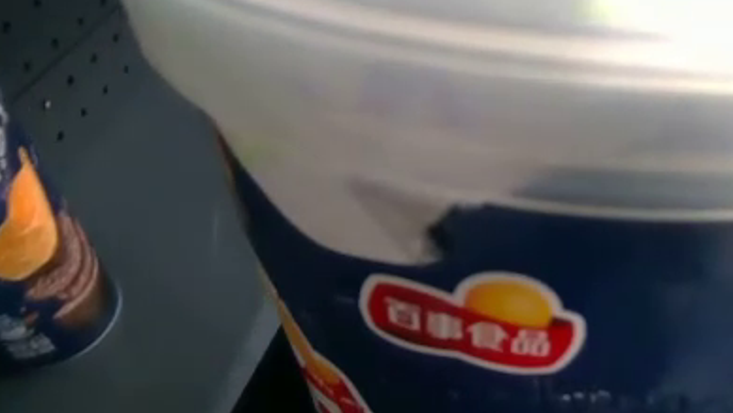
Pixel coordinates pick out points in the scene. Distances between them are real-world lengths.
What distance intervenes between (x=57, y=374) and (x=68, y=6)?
0.216 meters

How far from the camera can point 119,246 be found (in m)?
0.369

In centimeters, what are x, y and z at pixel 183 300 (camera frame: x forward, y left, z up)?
(34.3, 9.6, -5.1)

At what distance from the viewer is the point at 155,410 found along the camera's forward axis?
0.975ft

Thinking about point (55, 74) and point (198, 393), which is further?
point (55, 74)

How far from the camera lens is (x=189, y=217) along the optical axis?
387mm

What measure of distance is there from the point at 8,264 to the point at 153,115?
0.707 ft

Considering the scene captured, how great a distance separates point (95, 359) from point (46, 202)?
0.092m

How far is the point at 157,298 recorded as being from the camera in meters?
0.344

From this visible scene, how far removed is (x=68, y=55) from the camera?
0.399m

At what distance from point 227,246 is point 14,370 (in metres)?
0.119

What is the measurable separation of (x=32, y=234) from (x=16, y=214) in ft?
0.048

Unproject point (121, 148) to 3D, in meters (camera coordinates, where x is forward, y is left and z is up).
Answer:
(0.429, 0.157, 0.037)

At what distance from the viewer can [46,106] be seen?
38.9 cm

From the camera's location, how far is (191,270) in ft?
1.176

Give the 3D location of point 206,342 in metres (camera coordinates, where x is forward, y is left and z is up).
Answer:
(0.325, 0.081, -0.070)

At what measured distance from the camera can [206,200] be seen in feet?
1.305

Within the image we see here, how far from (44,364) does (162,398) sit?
57 millimetres

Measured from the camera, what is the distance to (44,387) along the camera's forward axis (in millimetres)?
305
